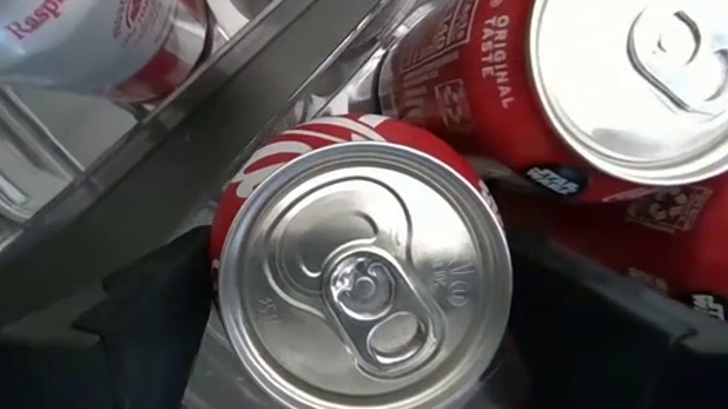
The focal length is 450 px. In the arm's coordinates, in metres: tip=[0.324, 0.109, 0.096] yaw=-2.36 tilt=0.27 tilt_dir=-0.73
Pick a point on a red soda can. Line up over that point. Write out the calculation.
Red soda can: at (361, 278)
Where the gripper would land: (357, 240)
Error right in the picture ≈ -0.001 m
Error up in the picture ≈ 0.000 m
Picture right, in the arm's axes = (cos(yaw), sin(yaw)) = (cos(-2.36), sin(-2.36)) = (-0.710, -0.704)
Picture up, in the arm's axes = (-sin(yaw), cos(yaw)) = (0.704, -0.710)
Move = error right * picture right + error up * picture up = -0.001 * (-0.710, -0.704) + 0.000 * (0.704, -0.710) = (0.001, 0.001) m
Goal = tip + move = (0.324, 0.109) + (0.001, 0.001) = (0.325, 0.110) m
Length of the move = sqrt(0.001^2 + 0.001^2) = 0.001 m
Already lined up (within 0.02 m)? 0.001 < 0.02, so yes
